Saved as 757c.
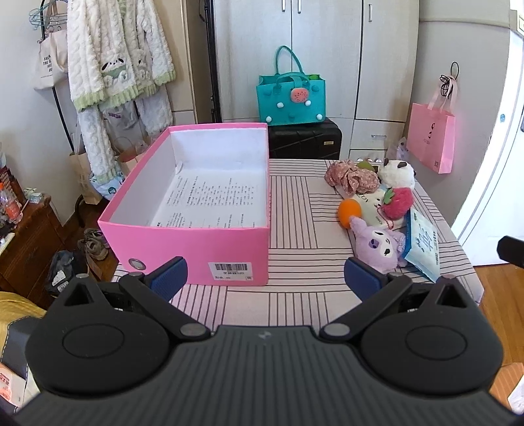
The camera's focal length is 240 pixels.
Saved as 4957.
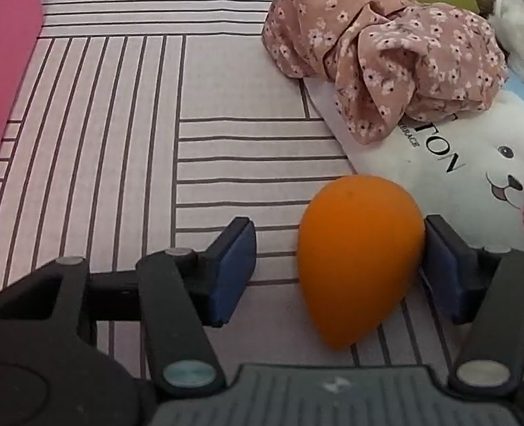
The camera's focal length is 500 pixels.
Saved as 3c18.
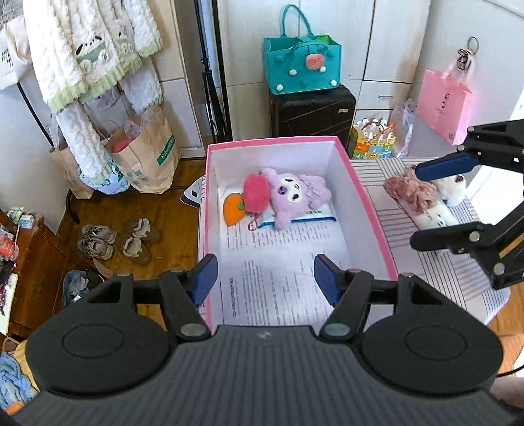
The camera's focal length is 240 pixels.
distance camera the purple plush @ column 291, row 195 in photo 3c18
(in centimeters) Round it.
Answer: 37 centimetres
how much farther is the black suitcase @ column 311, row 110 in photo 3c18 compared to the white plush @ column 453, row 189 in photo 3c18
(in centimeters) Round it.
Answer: 54 centimetres
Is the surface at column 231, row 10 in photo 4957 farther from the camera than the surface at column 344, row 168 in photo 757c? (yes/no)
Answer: no
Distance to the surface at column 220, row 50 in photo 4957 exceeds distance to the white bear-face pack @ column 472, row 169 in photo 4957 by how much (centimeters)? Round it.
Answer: 6 centimetres
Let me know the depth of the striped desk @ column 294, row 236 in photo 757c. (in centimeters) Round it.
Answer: 38 centimetres
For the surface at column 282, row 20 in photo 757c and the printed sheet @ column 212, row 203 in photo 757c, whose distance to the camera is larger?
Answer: the surface at column 282, row 20 in photo 757c
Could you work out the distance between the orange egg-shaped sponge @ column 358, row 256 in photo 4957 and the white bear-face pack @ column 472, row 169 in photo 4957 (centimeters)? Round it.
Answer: 7 centimetres
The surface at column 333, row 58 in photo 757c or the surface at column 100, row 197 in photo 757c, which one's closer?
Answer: the surface at column 333, row 58 in photo 757c
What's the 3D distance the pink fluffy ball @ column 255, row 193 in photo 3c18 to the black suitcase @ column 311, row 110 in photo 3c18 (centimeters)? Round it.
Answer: 69 centimetres
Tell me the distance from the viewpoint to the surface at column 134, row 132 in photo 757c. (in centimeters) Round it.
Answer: 132 centimetres
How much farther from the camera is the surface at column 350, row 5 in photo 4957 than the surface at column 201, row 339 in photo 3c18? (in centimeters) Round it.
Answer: 11 centimetres
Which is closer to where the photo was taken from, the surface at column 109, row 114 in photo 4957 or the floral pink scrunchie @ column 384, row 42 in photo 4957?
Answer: the floral pink scrunchie @ column 384, row 42 in photo 4957
